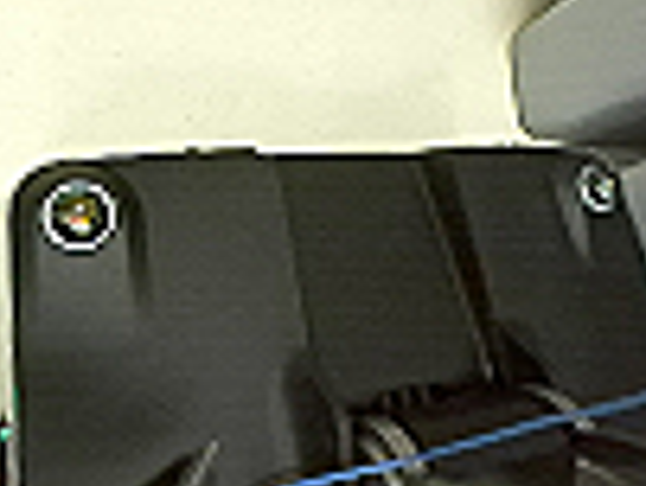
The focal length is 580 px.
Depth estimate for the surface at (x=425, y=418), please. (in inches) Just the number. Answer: 16.9
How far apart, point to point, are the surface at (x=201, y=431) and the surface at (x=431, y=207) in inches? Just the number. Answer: 12.7
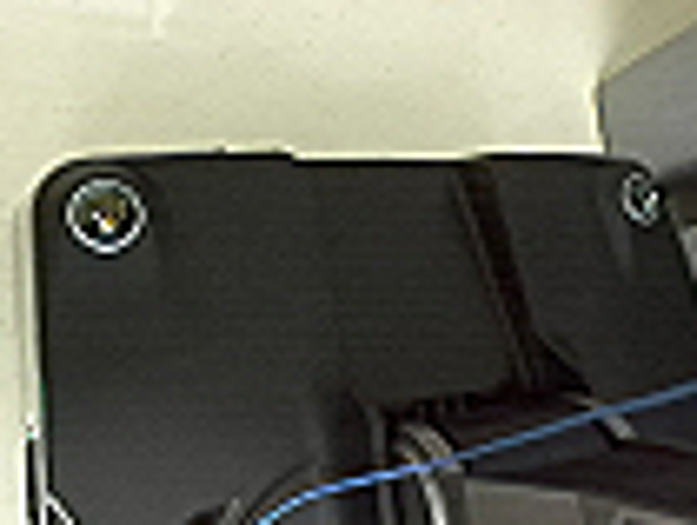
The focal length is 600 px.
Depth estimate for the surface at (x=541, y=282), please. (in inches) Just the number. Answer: 22.6
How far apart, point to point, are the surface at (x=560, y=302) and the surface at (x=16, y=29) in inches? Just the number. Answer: 27.4
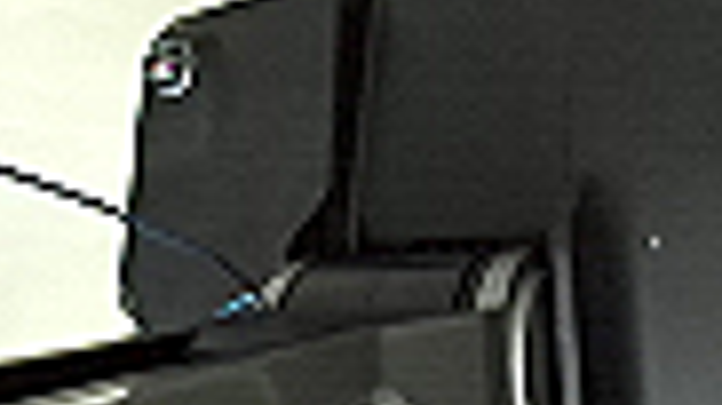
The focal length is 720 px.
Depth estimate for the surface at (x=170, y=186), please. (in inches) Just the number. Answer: 25.9
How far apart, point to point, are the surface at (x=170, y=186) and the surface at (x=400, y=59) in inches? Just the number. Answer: 9.2
